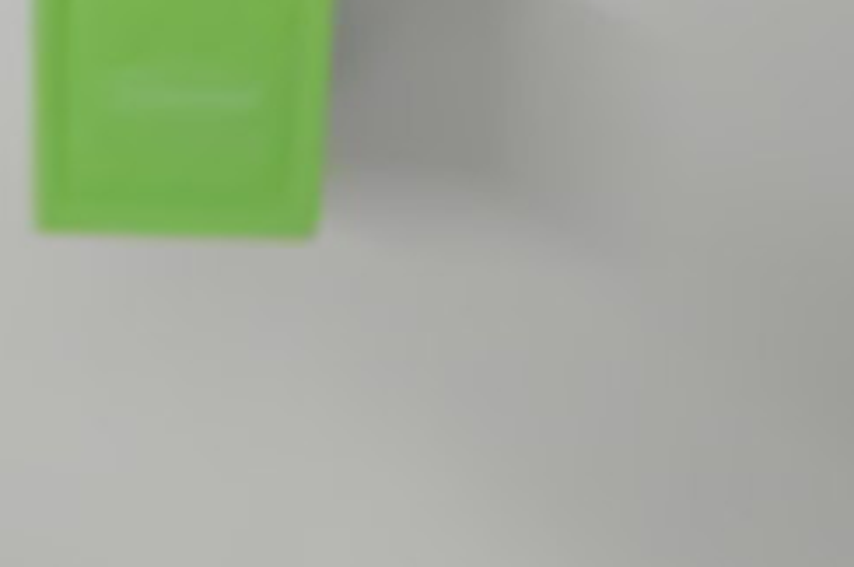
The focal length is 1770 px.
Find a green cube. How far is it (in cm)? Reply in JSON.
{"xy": [180, 5], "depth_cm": 31.8}
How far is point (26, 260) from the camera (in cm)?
44.1
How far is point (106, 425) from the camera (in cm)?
45.3
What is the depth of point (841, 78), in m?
0.429
